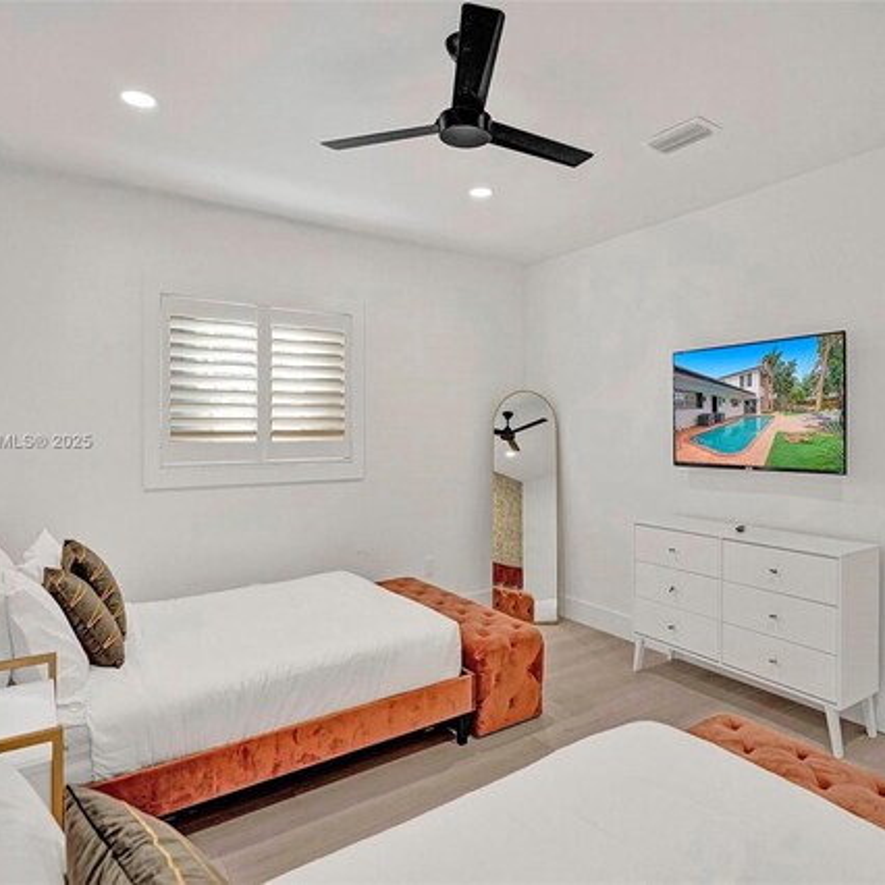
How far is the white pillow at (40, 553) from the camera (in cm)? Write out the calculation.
Endpoints: (58, 538), (28, 576)
True size ~ 20.7 cm
Size in the image = sqrt((58 - 28)**2 + (576 - 538)**2) = 48 px
Focal length ~ 660 px
Distance = focal length * true size / size in the image = 660 * 20.7 / 48 = 284.6 cm
